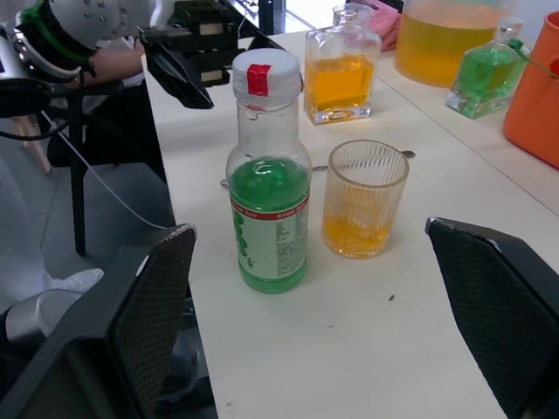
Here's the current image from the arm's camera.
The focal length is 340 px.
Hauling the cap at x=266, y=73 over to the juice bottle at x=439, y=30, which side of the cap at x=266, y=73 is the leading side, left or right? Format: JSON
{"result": "right"}
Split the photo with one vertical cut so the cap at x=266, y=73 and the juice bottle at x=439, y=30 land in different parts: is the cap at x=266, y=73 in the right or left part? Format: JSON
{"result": "left"}
